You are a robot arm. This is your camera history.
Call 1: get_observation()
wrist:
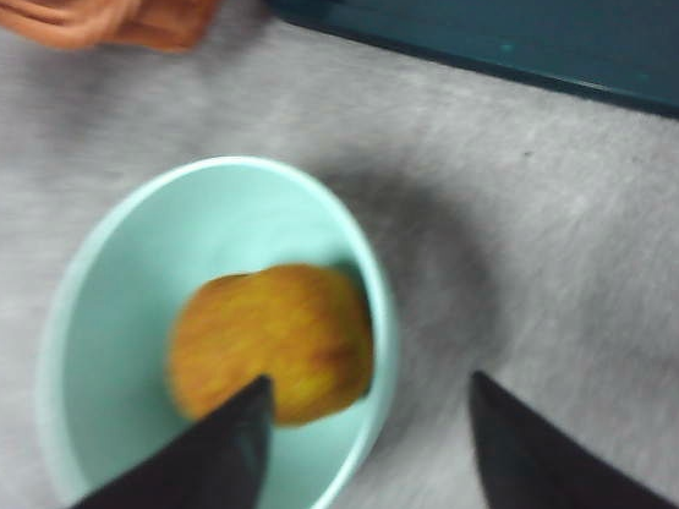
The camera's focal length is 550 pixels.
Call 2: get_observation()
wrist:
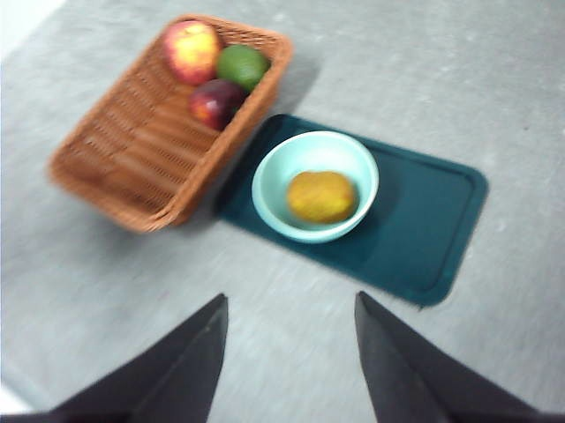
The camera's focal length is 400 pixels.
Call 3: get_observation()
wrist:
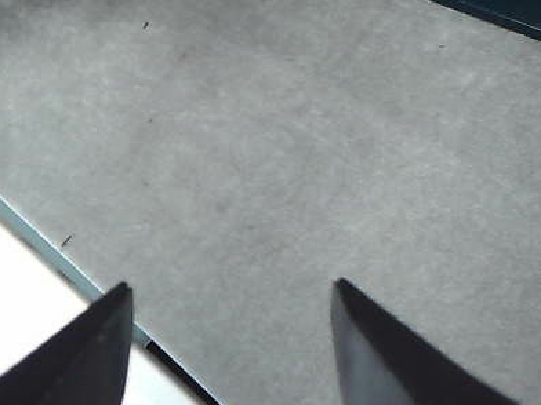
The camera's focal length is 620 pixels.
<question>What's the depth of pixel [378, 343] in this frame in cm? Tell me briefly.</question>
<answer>Roughly 9.7 centimetres from the viewpoint.</answer>
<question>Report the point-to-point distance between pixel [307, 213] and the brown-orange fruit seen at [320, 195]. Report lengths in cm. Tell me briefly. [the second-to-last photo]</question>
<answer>Around 2.3 centimetres.</answer>
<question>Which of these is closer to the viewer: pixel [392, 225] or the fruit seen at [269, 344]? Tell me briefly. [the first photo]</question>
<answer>That would be the fruit seen at [269, 344].</answer>
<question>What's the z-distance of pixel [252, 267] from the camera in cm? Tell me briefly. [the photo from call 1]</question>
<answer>The depth is 22.1 centimetres.</answer>
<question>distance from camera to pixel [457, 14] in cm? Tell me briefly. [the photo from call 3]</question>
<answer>It's about 35.7 centimetres away.</answer>
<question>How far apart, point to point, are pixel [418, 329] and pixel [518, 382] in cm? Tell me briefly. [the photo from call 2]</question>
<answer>The distance is about 8.7 centimetres.</answer>
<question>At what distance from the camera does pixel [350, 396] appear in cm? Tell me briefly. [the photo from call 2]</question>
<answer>The depth is 35.0 centimetres.</answer>
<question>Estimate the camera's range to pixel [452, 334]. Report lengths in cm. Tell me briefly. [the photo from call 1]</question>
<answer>That's 19.2 centimetres.</answer>
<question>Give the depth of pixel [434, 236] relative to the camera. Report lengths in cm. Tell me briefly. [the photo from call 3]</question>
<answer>That's 32.0 centimetres.</answer>
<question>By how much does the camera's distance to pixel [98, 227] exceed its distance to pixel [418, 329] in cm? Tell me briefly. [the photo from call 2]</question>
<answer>Roughly 12.3 centimetres farther from the camera.</answer>
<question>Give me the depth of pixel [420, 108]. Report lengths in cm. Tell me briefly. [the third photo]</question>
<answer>Roughly 34.5 centimetres.</answer>
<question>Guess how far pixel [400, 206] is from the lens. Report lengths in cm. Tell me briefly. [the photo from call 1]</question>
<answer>The camera is 21.1 centimetres from pixel [400, 206].</answer>
